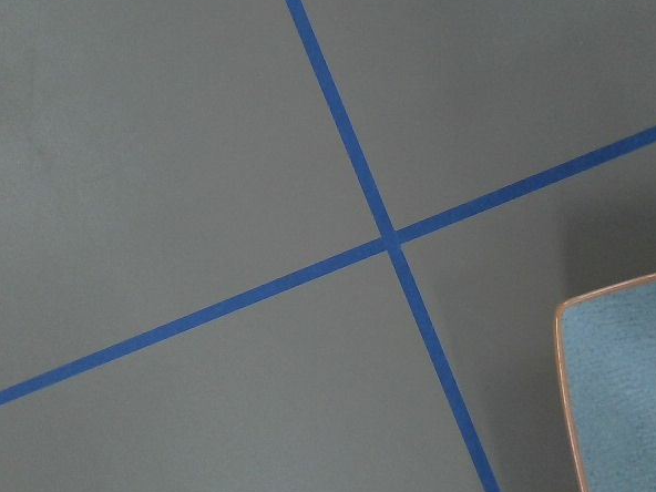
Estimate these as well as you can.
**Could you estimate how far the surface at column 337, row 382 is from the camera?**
371 millimeters.

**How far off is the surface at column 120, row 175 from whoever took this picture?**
384 millimeters.

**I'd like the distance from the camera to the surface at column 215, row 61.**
374 millimeters.

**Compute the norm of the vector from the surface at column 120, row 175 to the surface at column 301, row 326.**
175 millimeters.

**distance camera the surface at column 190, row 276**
381 millimeters.

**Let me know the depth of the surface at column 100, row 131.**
385 millimeters.

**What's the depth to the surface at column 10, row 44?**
390 millimeters.

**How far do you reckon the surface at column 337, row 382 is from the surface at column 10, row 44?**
352 millimeters.

